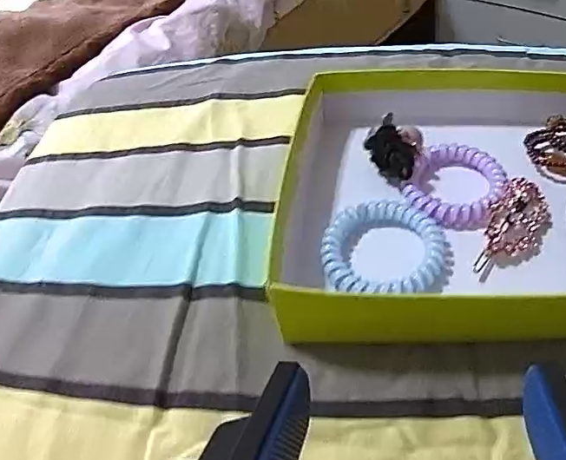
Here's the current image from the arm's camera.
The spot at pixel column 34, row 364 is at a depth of 8 inches.
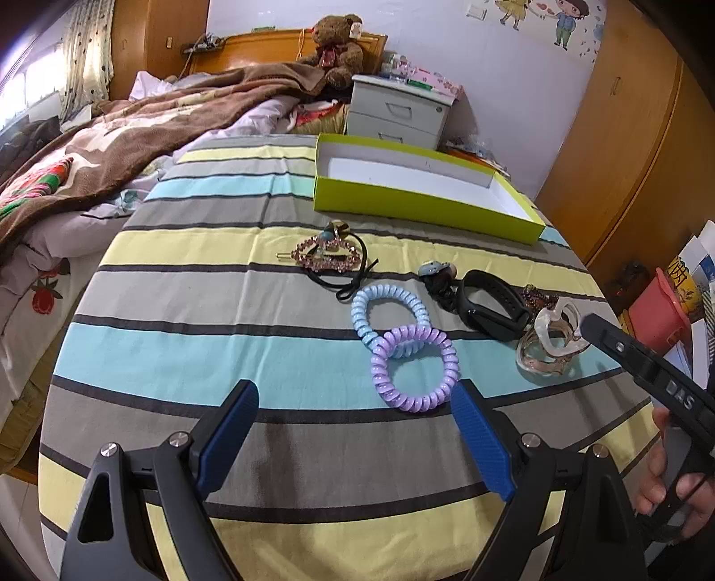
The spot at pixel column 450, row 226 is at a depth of 11 inches.
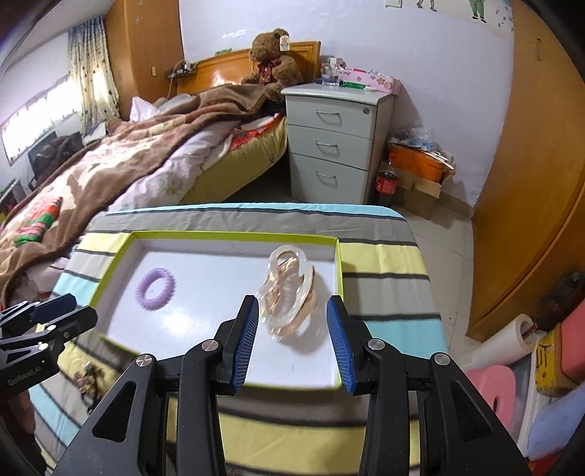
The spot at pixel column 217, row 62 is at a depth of 48 inches.
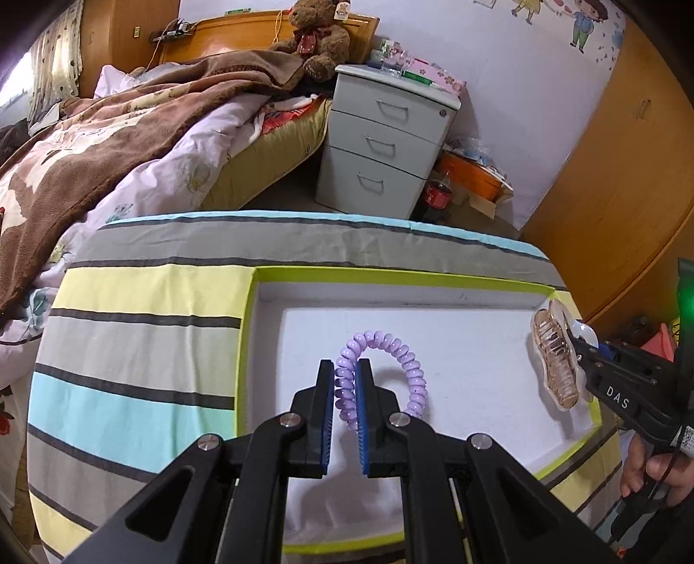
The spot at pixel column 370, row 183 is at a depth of 36 inches.
